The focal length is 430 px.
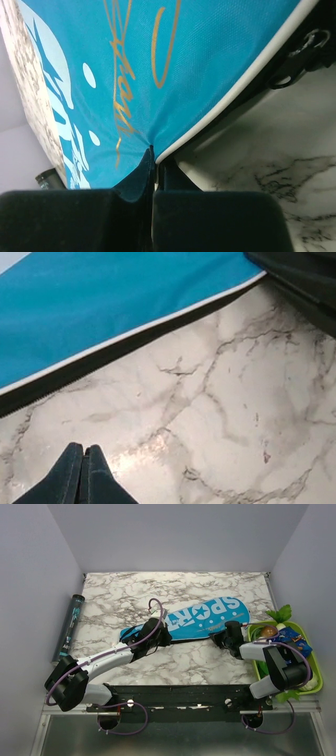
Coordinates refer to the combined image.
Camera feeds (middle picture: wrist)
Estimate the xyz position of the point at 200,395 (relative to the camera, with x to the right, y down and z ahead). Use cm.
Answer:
(2.1, 1.2, 30.3)

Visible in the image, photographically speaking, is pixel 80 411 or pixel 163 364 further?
pixel 163 364

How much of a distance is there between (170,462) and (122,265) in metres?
0.13

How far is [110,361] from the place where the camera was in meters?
0.26

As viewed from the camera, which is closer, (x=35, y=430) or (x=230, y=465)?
(x=35, y=430)

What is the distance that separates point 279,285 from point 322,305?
3.3cm

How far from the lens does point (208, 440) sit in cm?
30.3

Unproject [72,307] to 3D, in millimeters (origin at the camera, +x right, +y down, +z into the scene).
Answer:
(-53, -39, 233)

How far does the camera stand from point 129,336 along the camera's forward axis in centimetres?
25.7

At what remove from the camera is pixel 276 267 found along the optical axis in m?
0.31

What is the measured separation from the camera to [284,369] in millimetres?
347

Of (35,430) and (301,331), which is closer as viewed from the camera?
(35,430)

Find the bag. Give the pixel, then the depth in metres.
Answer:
[23, 264], 0.216 metres

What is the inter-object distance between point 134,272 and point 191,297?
0.04 m

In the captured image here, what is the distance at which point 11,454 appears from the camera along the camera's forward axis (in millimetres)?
229

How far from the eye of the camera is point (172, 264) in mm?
276

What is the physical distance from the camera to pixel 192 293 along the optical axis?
284mm
